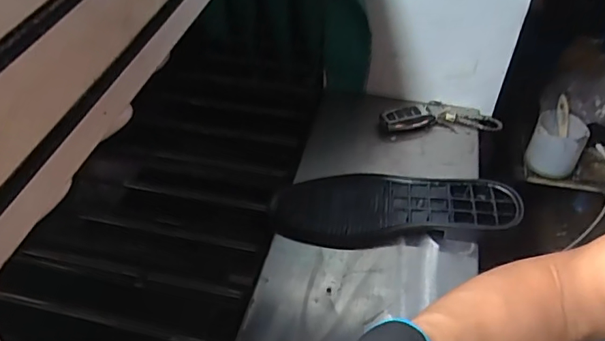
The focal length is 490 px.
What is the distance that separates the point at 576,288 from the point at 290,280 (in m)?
0.275

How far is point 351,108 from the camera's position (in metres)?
0.743

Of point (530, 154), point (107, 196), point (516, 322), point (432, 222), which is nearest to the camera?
point (516, 322)

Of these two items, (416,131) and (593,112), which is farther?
(593,112)

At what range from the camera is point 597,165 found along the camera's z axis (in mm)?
950

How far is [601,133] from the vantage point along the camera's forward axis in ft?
3.131

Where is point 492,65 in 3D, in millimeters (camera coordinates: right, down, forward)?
(263, -145, 676)

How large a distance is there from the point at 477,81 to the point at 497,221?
23.7cm

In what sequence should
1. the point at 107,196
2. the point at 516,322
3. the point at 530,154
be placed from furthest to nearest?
the point at 530,154
the point at 107,196
the point at 516,322

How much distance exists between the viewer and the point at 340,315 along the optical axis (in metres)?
0.510

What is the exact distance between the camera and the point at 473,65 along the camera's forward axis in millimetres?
688

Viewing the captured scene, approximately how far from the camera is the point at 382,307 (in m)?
0.516

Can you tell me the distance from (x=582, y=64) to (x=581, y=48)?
0.123ft

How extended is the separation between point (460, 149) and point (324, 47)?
0.268 m

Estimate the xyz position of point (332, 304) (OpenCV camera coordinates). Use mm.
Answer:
(31, 141, 517)

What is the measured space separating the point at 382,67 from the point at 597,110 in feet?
1.751

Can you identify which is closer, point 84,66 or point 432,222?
point 84,66

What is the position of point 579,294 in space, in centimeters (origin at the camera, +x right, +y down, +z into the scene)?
(20.9, 9.3, 37.0)

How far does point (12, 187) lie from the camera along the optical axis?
17.7cm

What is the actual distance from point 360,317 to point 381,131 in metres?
0.286

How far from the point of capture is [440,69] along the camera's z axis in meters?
0.701

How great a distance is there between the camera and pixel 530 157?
0.920 m

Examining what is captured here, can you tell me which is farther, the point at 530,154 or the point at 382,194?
the point at 530,154
